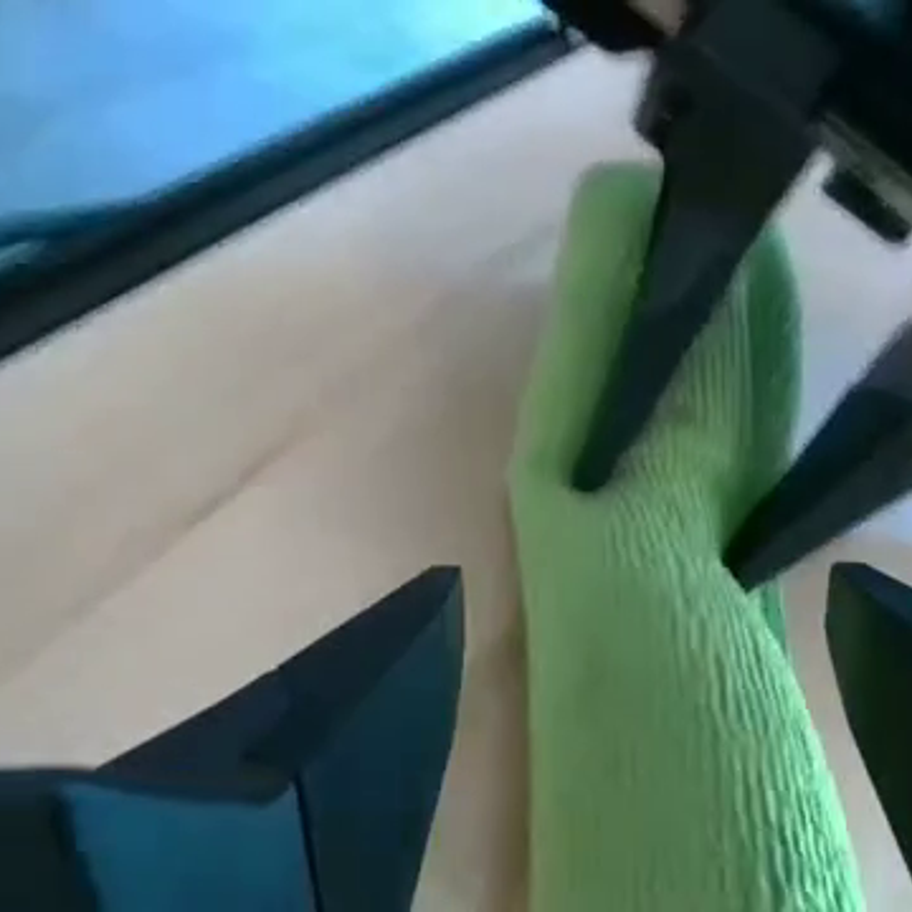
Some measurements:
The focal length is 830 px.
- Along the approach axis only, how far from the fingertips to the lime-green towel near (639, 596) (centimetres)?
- 3.2 cm
